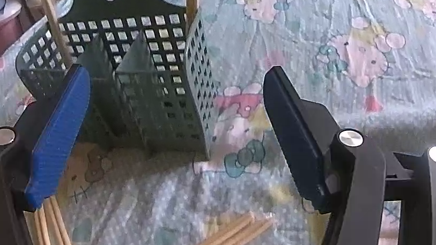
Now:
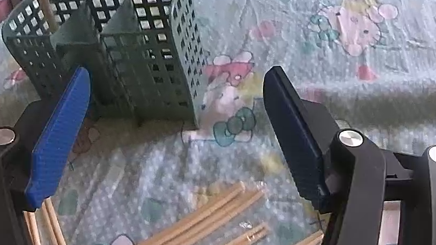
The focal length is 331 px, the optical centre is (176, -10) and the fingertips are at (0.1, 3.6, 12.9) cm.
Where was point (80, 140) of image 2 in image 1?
[93, 168]
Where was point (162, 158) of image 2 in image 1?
[174, 188]
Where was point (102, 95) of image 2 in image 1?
[114, 125]
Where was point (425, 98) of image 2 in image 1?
[429, 130]
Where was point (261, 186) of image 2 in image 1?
[269, 217]
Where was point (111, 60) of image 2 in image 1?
[125, 95]
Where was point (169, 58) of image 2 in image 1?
[182, 94]
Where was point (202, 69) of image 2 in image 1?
[213, 101]
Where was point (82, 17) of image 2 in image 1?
[95, 50]
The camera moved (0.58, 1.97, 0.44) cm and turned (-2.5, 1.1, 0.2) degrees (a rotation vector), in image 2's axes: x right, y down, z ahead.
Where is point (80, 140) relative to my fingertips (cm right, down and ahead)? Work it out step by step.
In image 1: (93, 168)
Lens distortion: too large to triangulate
Depth ≈ 28.7 cm
Right of the camera ≈ -9.2 cm
Down from the camera ≈ 14.6 cm
Offset = (right, down, depth) - fingertips = (-9.2, 14.6, 28.7) - (0.1, 3.6, 12.9) = (-9.3, 11.0, 15.8) cm
Is that point where the fingertips would close? no
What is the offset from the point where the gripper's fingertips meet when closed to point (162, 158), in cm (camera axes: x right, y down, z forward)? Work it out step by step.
In image 1: (174, 188)
Lens distortion: too large to triangulate
Depth ≈ 25.3 cm
Right of the camera ≈ -1.2 cm
Down from the camera ≈ 14.2 cm
Offset = (right, down, depth) - fingertips = (-1.2, 14.2, 25.3) - (0.1, 3.6, 12.9) = (-1.3, 10.6, 12.4) cm
Is that point where the fingertips would close? no
